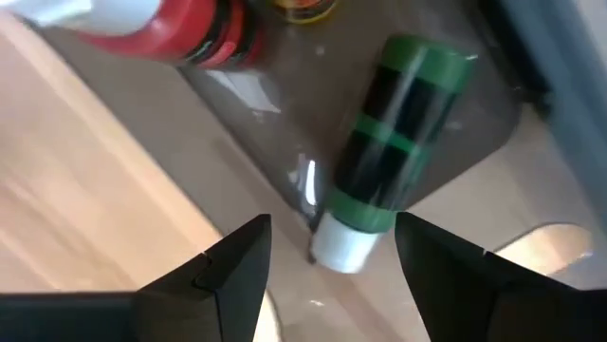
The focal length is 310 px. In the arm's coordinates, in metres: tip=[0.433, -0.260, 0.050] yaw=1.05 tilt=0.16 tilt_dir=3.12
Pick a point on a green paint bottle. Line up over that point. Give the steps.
Green paint bottle: at (389, 156)
Spot straight below the gripper: (339, 199)
Offset right in the picture ≈ 0.019 m
Offset up in the picture ≈ 0.020 m
Picture right, in the arm's axes = (cos(yaw), sin(yaw)) = (cos(1.05), sin(1.05)) = (0.498, 0.867)
Picture up, in the arm's axes = (-sin(yaw), cos(yaw)) = (-0.867, 0.498)
Move = offset right × picture right + offset up × picture up = 0.019 × (0.498, 0.867) + 0.020 × (-0.867, 0.498) = (-0.008, 0.026) m
Target = tip + move = (0.433, -0.260) + (-0.008, 0.026) = (0.425, -0.234) m
Length of the move = √((-0.008)² + 0.026²) = 0.027 m
Lined up before the move (within 0.02 m)? 0.027 ≥ 0.02, so no
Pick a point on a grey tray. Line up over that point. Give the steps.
Grey tray: at (446, 180)
Spot straight below the gripper: (339, 199)
Offset right in the picture ≈ 0.055 m
Offset up in the picture ≈ 0.003 m
Picture right, in the arm's axes = (cos(yaw), sin(yaw)) = (cos(1.05), sin(1.05)) = (0.498, 0.867)
Picture up, in the arm's axes = (-sin(yaw), cos(yaw)) = (-0.867, 0.498)
Move = offset right × picture right + offset up × picture up = 0.055 × (0.498, 0.867) + 0.003 × (-0.867, 0.498) = (0.025, 0.049) m
Target = tip + move = (0.433, -0.260) + (0.025, 0.049) = (0.458, -0.211) m
Length of the move = √(0.025² + 0.049²) = 0.055 m
Lined up before the move (within 0.02 m)? 0.055 ≥ 0.02, so no
